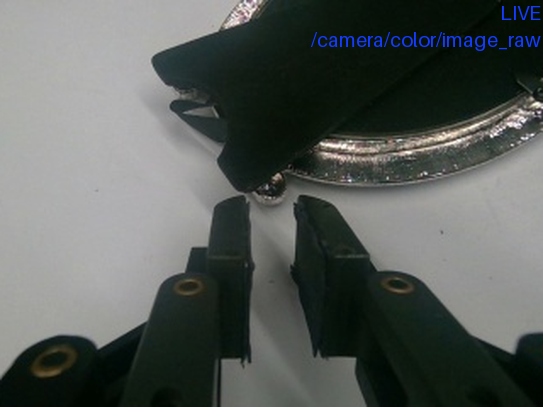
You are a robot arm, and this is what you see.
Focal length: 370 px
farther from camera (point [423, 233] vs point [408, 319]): Point [423, 233].
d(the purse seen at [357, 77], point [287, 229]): 2 inches.
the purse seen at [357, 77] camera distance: 5 inches.
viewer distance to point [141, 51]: 6 inches.
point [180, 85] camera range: 5 inches.
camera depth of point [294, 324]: 4 inches.
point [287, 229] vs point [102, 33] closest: Point [287, 229].
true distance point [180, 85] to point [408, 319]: 4 inches.
